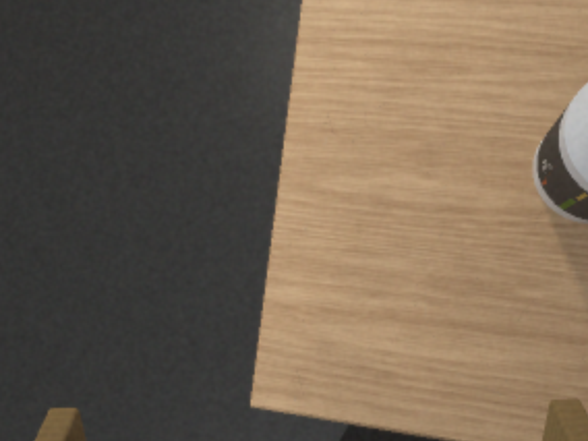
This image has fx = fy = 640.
Measured from the camera, pixel (276, 104) sits behind pixel (475, 40) by 36.5 inches.
Looking through the camera, pixel (456, 96) is about 14.4 inches away.
The direct distance between pixel (348, 38) and pixel (249, 257) works out to 36.0 inches.
The 3D distance between pixel (234, 92) and pixel (398, 164) comes to 39.1 inches.
The camera is separated from pixel (249, 257) by 50.0 inches.
Of pixel (234, 92) and pixel (348, 38), nearest the camera position is pixel (348, 38).
